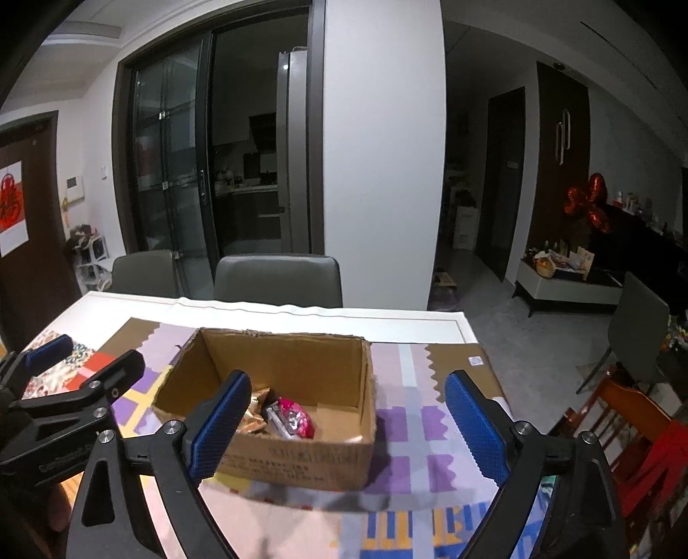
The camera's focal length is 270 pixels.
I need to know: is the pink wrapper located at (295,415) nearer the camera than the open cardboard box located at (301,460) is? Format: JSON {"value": false}
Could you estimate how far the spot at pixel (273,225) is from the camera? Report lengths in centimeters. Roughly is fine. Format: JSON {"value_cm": 328}
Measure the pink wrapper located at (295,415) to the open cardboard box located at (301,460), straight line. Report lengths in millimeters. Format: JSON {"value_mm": 119}
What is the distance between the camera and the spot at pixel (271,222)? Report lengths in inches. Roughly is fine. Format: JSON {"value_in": 128}
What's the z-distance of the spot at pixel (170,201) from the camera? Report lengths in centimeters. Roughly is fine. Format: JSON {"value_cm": 141}
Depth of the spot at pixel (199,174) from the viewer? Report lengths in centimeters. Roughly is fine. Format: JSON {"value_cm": 129}
